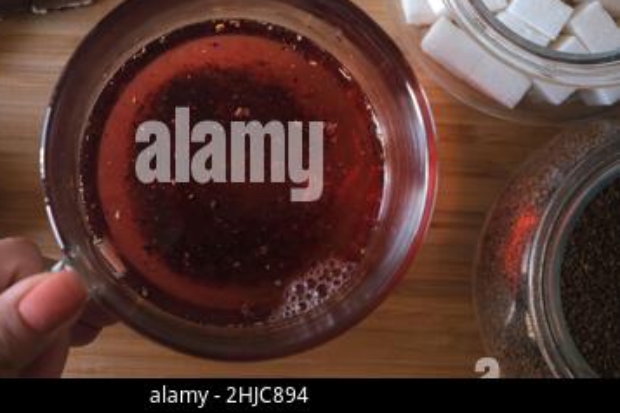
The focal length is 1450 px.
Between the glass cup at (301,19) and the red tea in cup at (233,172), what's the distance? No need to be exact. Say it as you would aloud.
four centimetres

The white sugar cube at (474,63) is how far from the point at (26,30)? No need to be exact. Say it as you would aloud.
twelve centimetres

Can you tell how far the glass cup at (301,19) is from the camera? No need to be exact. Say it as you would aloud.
thirty-seven centimetres

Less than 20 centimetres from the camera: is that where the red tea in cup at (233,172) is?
no

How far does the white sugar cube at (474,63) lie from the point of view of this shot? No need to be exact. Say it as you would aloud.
thirty-eight centimetres

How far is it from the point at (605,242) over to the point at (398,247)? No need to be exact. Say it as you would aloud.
five centimetres

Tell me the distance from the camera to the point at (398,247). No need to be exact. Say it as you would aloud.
thirty-six centimetres

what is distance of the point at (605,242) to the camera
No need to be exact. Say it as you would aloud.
thirty-six centimetres

